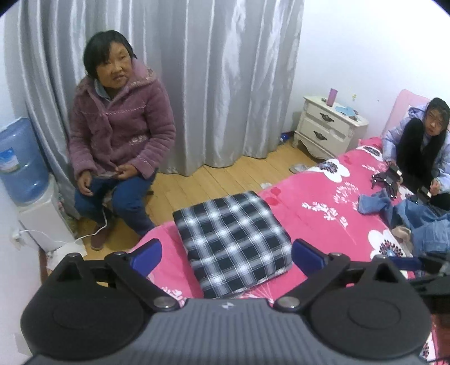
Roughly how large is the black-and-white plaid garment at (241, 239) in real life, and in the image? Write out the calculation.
Actual span ≈ 24.7 cm
Edge pixels: (188, 259), (281, 225)
Apparent span = sqrt((281 - 188)^2 + (259 - 225)^2) = 99 px
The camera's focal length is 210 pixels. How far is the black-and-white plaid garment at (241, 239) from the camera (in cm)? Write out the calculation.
Depth = focal length * actual span / apparent span = 210 * 24.7 / 99 = 52.4 cm
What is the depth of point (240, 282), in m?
0.43
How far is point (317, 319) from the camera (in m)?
0.05
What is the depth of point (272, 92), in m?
1.44
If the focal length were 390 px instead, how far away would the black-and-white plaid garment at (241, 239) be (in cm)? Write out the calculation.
Depth = focal length * actual span / apparent span = 390 * 24.7 / 99 = 97.3 cm
